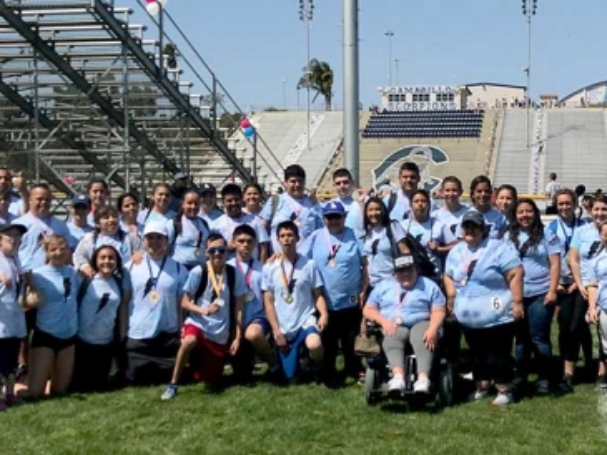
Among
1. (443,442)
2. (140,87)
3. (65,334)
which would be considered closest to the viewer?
(443,442)

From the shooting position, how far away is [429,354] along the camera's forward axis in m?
6.88

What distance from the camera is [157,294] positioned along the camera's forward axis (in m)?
7.81

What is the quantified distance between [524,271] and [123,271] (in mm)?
3239

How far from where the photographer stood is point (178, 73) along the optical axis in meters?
20.2

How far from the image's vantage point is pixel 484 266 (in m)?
6.92

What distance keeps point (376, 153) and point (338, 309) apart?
52547mm

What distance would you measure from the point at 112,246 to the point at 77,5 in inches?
368

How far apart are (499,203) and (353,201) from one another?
1.53m

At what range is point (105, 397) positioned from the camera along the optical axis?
24.8 feet

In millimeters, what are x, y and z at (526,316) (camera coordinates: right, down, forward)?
(1787, 714, 7389)

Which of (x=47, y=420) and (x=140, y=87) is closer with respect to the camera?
(x=47, y=420)

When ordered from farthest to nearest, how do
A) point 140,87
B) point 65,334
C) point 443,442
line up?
1. point 140,87
2. point 65,334
3. point 443,442

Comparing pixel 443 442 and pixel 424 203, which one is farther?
pixel 424 203

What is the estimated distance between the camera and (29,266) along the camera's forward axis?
776cm

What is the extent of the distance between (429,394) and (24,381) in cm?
326

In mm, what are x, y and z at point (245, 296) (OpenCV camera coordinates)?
(-485, 578, 7866)

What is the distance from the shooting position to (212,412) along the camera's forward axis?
7.05 meters

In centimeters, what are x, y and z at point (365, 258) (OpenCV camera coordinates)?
(53, 26, 796)

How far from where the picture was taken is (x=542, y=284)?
7330mm

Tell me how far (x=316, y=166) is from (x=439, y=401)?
52.6 m

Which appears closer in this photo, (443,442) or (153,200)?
(443,442)

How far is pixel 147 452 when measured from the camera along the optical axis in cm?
611
